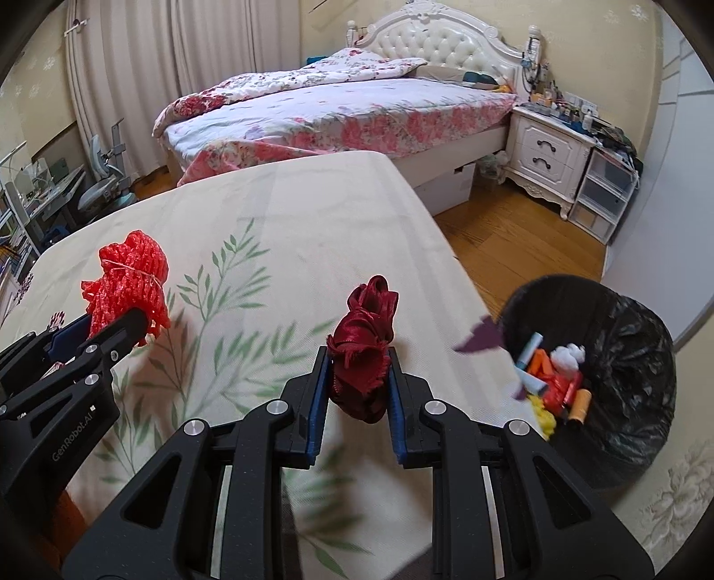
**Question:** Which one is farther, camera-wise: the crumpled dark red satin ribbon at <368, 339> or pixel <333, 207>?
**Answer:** Pixel <333, 207>, by depth.

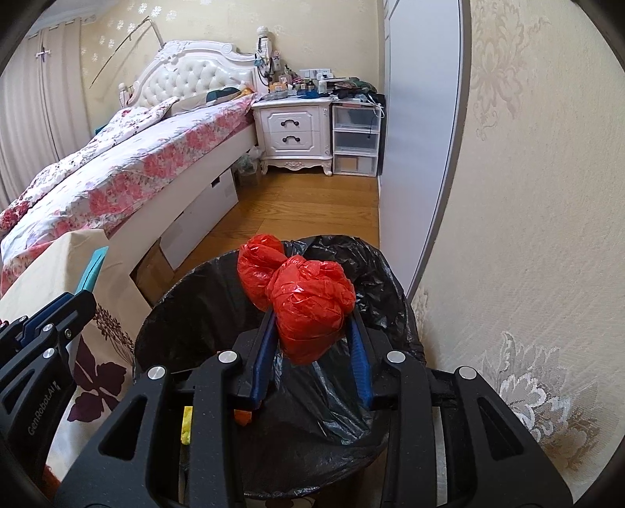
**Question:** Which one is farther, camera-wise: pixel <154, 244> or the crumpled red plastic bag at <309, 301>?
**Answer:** Pixel <154, 244>, by depth.

